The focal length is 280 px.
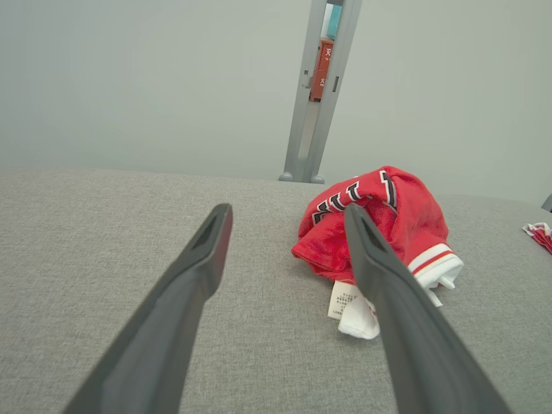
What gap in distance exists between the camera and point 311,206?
282 millimetres

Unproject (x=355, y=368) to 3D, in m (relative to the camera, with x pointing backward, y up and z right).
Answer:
(-0.208, -0.119, 0.058)

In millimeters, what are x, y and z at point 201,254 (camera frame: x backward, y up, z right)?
(-79, -13, -21)

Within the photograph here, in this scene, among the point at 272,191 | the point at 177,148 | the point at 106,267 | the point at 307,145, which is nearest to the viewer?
the point at 106,267

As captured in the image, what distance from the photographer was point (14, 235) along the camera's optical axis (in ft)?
0.877

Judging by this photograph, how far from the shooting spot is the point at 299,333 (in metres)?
0.224

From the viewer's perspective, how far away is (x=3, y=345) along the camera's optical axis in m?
0.185

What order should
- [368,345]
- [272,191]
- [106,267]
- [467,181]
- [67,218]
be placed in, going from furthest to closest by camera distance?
[467,181] > [272,191] > [67,218] > [106,267] > [368,345]

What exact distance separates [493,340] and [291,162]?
0.581 meters

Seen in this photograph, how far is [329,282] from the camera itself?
0.271 m

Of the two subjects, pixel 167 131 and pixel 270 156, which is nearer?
pixel 167 131

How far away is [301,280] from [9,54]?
2.340 ft

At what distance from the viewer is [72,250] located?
0.260 metres

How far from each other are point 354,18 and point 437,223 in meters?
0.511

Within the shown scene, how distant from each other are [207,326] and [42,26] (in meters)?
0.657

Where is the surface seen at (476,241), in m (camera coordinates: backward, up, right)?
(-0.372, -0.046, 0.271)

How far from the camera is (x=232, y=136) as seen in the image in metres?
0.686

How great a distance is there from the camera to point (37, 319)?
0.203 meters

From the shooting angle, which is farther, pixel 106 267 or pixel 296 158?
pixel 296 158

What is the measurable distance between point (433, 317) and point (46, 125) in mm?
800

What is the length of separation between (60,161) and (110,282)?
1.933 feet

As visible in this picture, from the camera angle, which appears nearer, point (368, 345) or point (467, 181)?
point (368, 345)

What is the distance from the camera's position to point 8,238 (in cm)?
26.3
